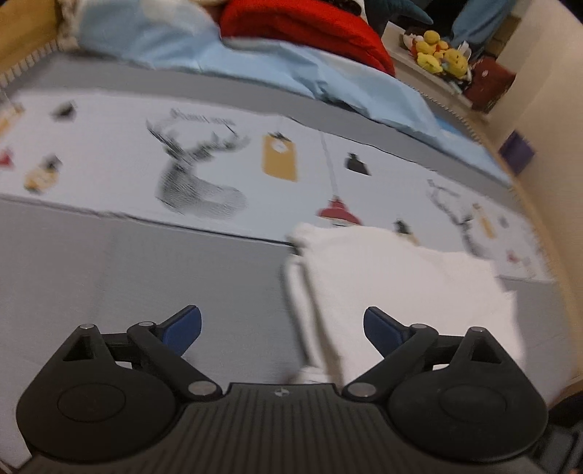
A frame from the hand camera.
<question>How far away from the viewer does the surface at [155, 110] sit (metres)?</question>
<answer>about 0.437 m</answer>
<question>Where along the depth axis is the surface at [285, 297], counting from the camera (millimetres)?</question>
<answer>about 320 mm</answer>
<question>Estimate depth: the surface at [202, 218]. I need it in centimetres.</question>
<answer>about 34.3 cm</answer>
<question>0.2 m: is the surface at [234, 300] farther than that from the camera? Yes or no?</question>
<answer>yes</answer>
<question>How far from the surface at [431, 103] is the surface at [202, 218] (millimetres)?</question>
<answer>about 1387 mm</answer>
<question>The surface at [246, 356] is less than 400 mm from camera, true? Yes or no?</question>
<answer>yes</answer>
